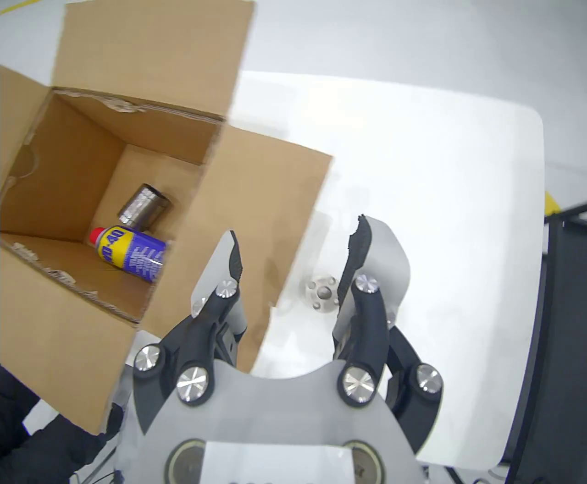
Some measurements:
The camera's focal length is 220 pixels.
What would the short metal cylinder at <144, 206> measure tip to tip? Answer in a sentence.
The length of the short metal cylinder at <144, 206> is about 3.1 inches.
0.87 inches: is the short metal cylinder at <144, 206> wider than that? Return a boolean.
true
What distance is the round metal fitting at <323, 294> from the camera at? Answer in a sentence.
The range from the camera to the round metal fitting at <323, 294> is 13.1 inches.
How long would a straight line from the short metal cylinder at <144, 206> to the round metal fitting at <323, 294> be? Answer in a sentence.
The round metal fitting at <323, 294> lies at a distance from the short metal cylinder at <144, 206> of about 12.8 inches.
